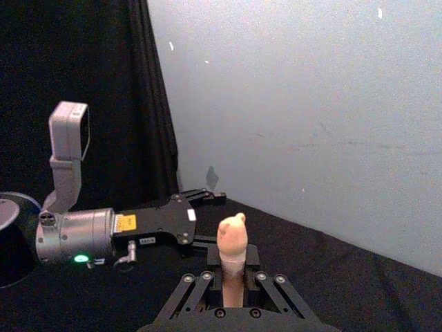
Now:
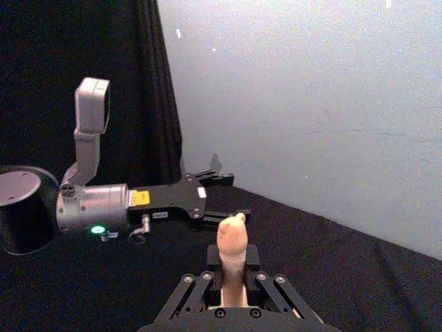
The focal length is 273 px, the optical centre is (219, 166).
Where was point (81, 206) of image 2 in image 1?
[62, 235]
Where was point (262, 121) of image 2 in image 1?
[256, 133]
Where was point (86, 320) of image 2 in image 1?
out of view
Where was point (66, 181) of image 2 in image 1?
[45, 209]
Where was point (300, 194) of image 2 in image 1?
[297, 208]
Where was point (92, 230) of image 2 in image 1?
[75, 259]
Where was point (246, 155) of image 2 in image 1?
[242, 168]
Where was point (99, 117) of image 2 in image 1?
[76, 143]
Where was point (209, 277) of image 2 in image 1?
on the gripper
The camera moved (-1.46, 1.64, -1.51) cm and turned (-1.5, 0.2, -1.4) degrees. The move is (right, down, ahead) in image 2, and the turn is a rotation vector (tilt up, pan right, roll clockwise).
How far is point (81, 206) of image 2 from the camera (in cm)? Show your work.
Match in image 1: (62, 235)
Lens distortion: small
With the camera's turn undone = (62, 235) rotated by (1.5, -0.2, 1.4) degrees = (60, 224)
Disparity in x = 60 − 81 = -21 px
Pixels from centre = 60 − 219 = -159 px
Depth = (focal length × move right − pixels from centre × move ahead) ÷ disparity = (273 × (-1.46) − (-159) × (-1.51)) ÷ (-21) = (-398.58 − 240.09) ÷ (-21) = -638.67 ÷ (-21) = 30.4 cm
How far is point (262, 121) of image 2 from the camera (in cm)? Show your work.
Match in image 1: (256, 133)
Lens distortion: small
With the camera's turn undone = (256, 133) rotated by (1.5, -0.2, 1.4) degrees = (256, 127)
Disparity in x = 256 − 262 = -6 px, too small to triangulate
Depth by eye ≈ 63.1 cm
